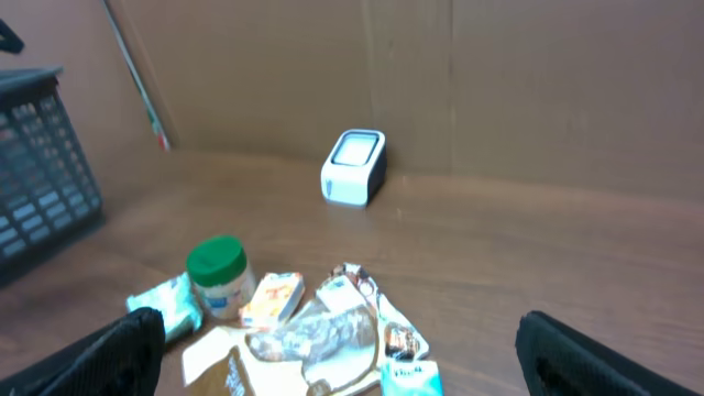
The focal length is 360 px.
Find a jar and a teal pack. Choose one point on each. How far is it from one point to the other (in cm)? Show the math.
Jar: pixel (218, 267), depth: about 39.7 cm
Teal pack: pixel (409, 377), depth: about 31.7 cm
Gap across the image: about 21.6 cm
Depth gap = 39.7 - 31.7 = 8.0 cm
Distance = sqrt(gap across the image^2 + depth gap^2) = sqrt(21.6^2 + 8.0^2) = 23.0 cm
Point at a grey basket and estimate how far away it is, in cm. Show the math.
Position in the image: (50, 194)
Opposite edges: (51, 68), (51, 240)
Size in pixels = 240 - 68 = 172 px
True size: about 28.2 cm
Depth = focal length * true size / size in pixels = 360 * 28.2 / 172 = 59.0 cm
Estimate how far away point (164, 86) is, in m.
0.91
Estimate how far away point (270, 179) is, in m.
0.75
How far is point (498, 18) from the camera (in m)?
0.50
